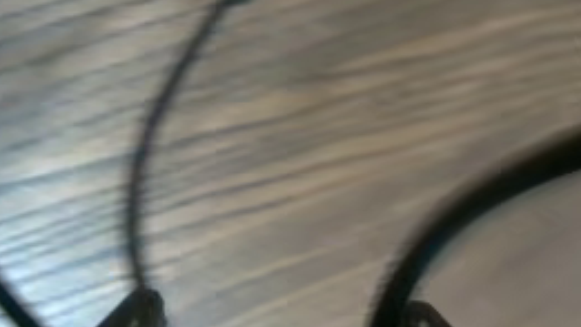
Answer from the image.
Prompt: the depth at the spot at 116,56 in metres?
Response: 0.213 metres.

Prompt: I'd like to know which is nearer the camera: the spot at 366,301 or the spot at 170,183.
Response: The spot at 170,183.

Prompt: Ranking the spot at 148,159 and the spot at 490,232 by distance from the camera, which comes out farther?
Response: The spot at 490,232.

